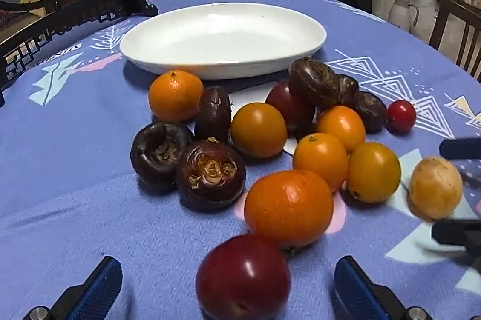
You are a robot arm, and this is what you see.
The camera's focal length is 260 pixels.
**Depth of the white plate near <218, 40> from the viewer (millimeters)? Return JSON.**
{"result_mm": 313}

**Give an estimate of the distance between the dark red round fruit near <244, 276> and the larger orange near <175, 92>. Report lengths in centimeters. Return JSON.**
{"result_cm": 14.8}

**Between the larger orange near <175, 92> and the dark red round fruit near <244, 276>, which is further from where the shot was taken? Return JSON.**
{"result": "larger orange"}

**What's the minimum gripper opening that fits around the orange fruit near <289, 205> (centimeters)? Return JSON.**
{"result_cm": 4.2}

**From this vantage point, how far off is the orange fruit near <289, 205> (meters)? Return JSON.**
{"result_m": 0.110}

